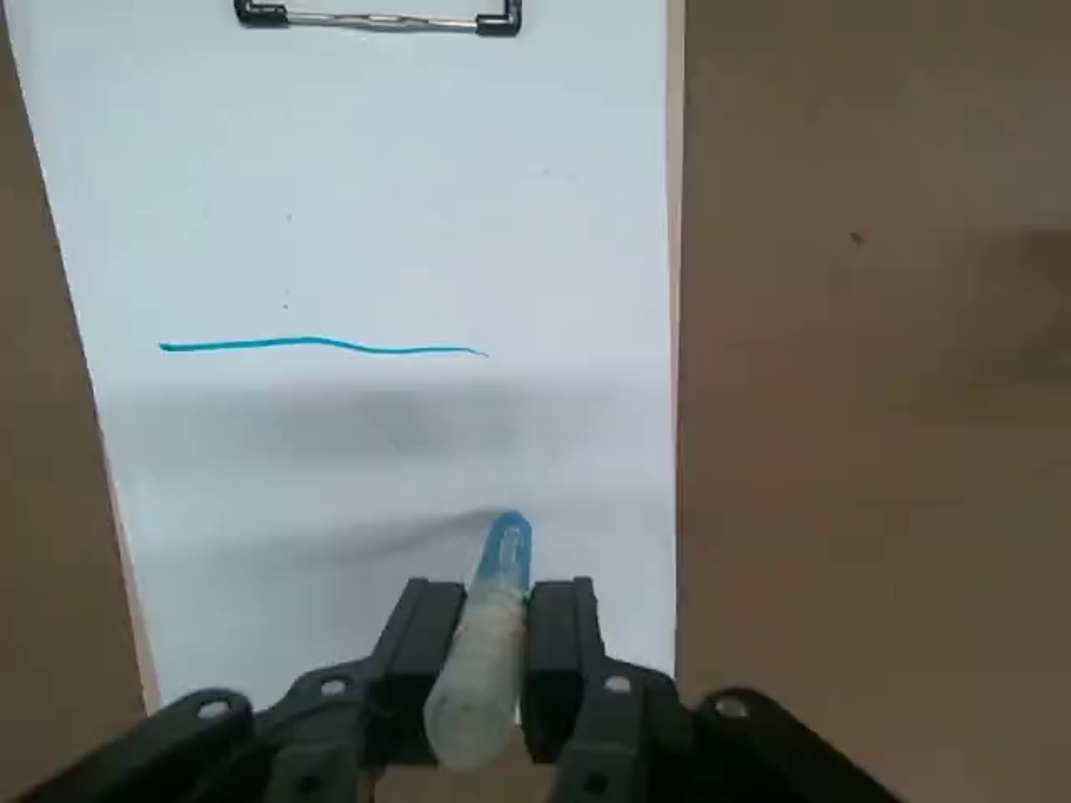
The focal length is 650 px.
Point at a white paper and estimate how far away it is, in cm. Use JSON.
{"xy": [385, 216], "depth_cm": 23.5}
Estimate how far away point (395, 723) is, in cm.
10.7
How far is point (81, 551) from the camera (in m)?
0.237
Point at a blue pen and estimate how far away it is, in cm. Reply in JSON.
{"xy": [487, 626], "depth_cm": 12.4}
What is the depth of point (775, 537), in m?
0.302
